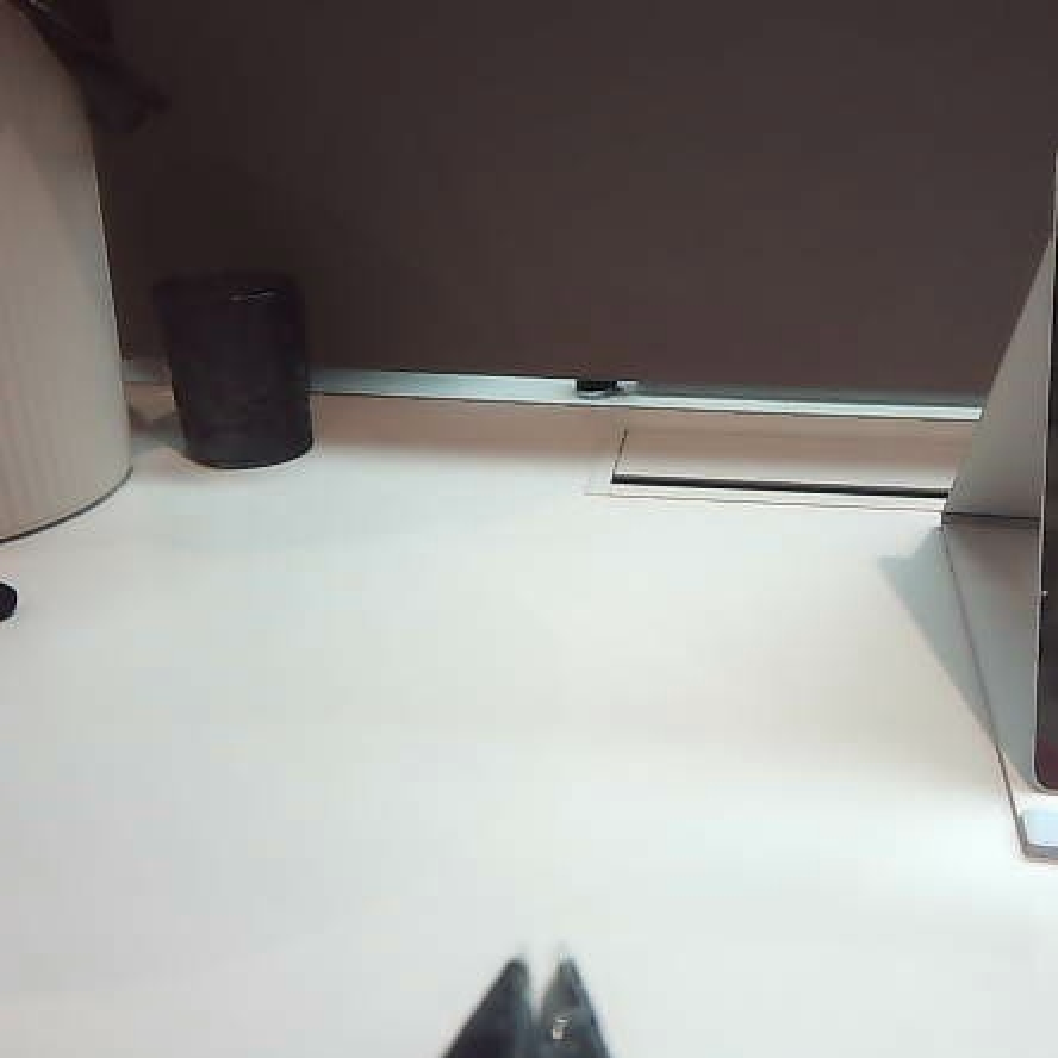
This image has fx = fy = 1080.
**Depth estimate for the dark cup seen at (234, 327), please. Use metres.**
It's about 0.605 metres away.

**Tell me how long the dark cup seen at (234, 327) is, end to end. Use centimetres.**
I'd say 10.8 centimetres.

